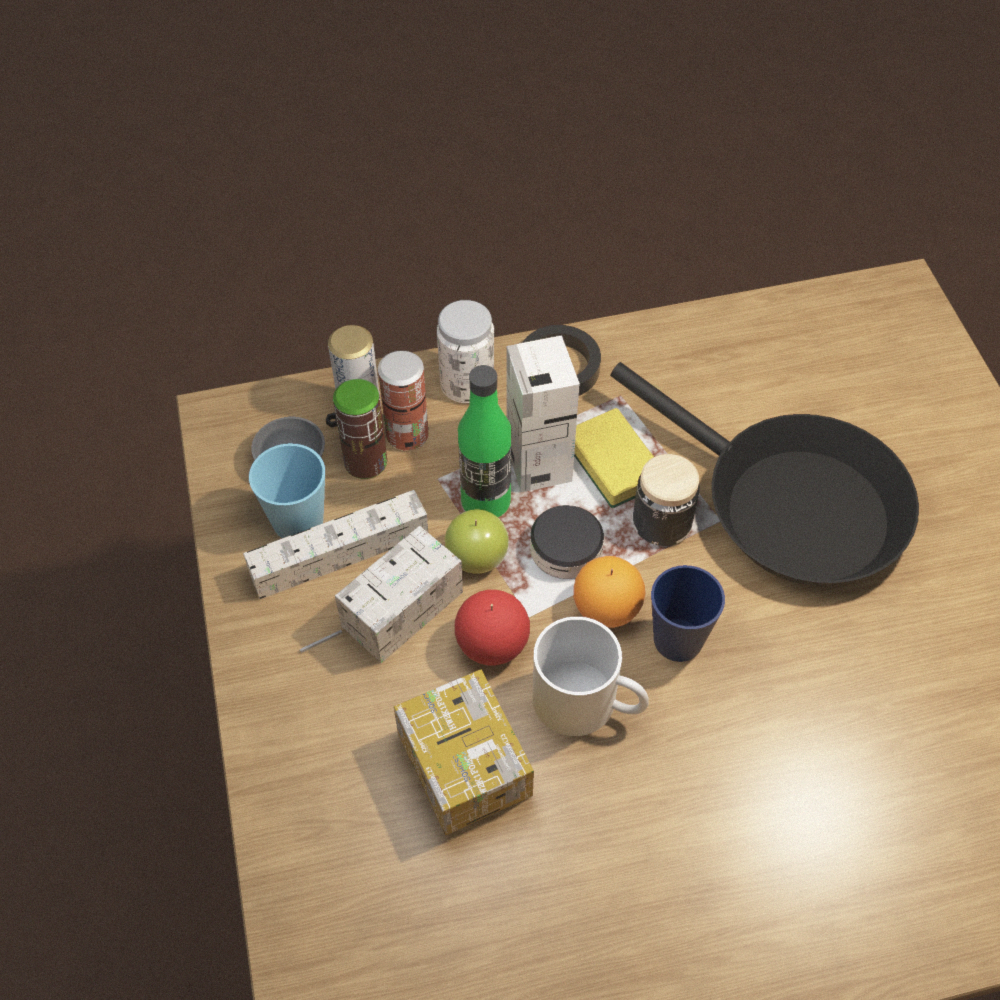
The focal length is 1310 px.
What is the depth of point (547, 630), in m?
1.362
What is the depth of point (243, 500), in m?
1.577
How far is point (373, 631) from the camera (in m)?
1.398
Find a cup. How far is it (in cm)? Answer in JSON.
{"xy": [289, 484], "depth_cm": 155.0}
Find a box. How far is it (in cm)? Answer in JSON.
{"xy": [541, 412], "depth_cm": 146.2}
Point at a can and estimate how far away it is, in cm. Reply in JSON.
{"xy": [360, 428], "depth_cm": 150.8}
